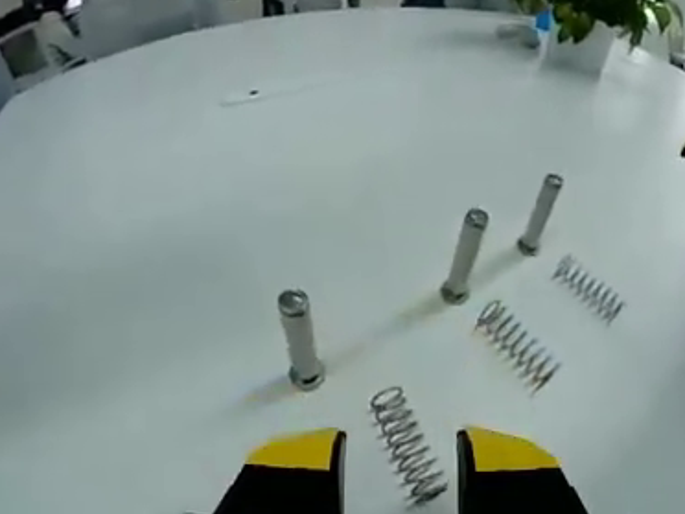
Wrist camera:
<question>which one closer to camera, point (302, 188) or point (249, 32)?</question>
<answer>Out of point (302, 188) and point (249, 32), closest to the camera is point (302, 188).</answer>
<question>which one closer to camera, point (433, 303) or point (317, 185)?</question>
<answer>Out of point (433, 303) and point (317, 185), closest to the camera is point (433, 303).</answer>
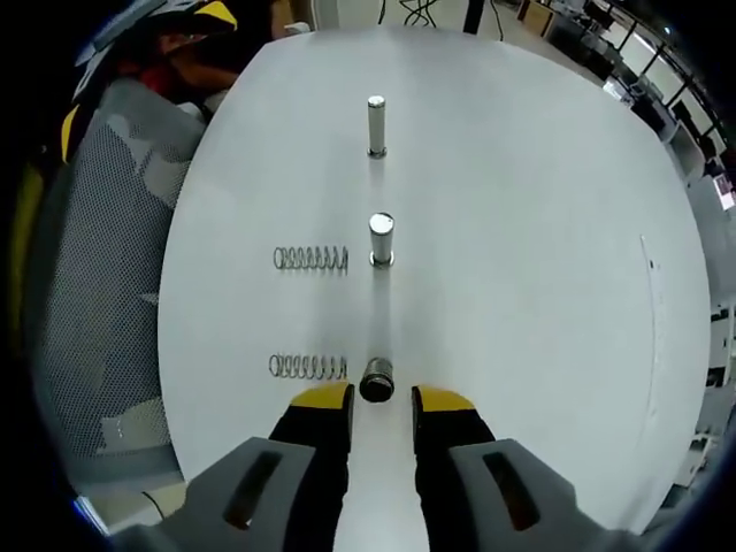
<question>which one closer to camera, point (492, 90) or point (451, 290)?</question>
<answer>Out of point (492, 90) and point (451, 290), closest to the camera is point (451, 290).</answer>
<question>which one closer to camera, point (376, 204) or point (242, 104)?</question>
<answer>Out of point (376, 204) and point (242, 104), closest to the camera is point (376, 204).</answer>
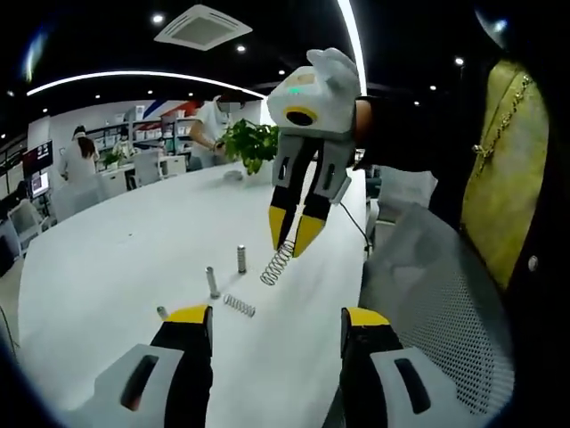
<question>which one closer to camera, point (144, 265) or point (239, 180)?</question>
<answer>Out of point (144, 265) and point (239, 180), closest to the camera is point (144, 265).</answer>
<question>which one closer to camera, point (165, 299) or point (175, 157)?</question>
<answer>Out of point (165, 299) and point (175, 157), closest to the camera is point (165, 299).</answer>
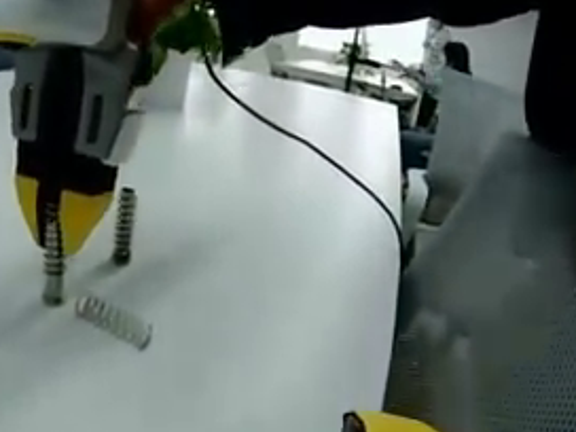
<question>which one closer to camera, point (30, 289) or point (136, 178)?</question>
<answer>Out of point (30, 289) and point (136, 178), closest to the camera is point (30, 289).</answer>
<question>which one closer to camera, point (460, 123) or point (352, 322)?</question>
<answer>Out of point (460, 123) and point (352, 322), closest to the camera is point (352, 322).</answer>
